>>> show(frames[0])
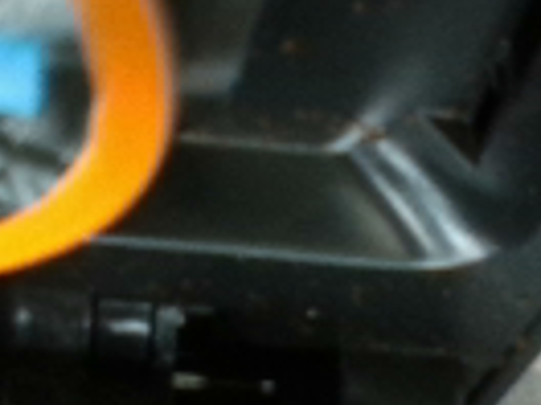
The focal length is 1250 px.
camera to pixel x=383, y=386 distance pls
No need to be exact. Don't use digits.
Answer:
Twelve centimetres
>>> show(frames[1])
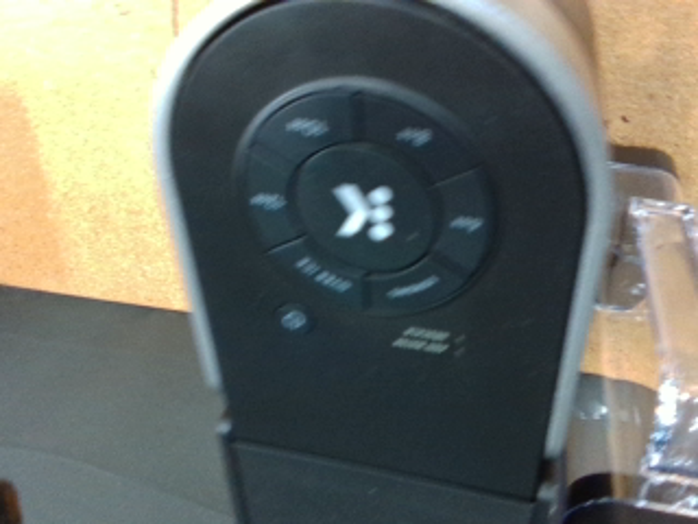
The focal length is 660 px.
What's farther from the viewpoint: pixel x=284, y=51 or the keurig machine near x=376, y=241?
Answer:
The keurig machine near x=376, y=241
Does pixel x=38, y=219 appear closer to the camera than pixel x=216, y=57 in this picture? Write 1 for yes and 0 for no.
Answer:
0
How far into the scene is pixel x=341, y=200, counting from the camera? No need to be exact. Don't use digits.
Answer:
Seventeen centimetres
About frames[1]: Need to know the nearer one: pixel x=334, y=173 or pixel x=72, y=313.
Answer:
Pixel x=334, y=173
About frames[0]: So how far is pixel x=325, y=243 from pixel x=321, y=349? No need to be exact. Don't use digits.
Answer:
Two centimetres
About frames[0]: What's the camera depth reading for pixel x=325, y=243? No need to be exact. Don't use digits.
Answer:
Ten centimetres
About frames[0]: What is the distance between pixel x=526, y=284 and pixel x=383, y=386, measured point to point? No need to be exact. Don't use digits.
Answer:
Two centimetres
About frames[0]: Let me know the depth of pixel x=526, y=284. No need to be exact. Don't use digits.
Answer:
Ten centimetres
